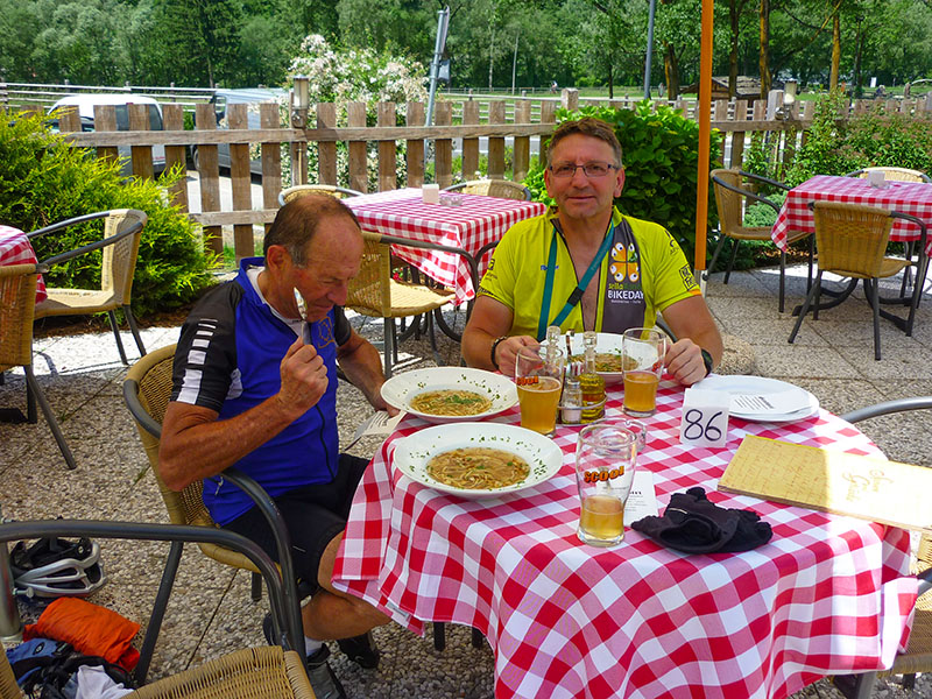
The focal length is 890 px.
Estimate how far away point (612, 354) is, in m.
1.93
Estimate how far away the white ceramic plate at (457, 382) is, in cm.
172.9
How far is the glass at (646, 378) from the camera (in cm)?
169.2
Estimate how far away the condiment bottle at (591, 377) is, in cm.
168.1
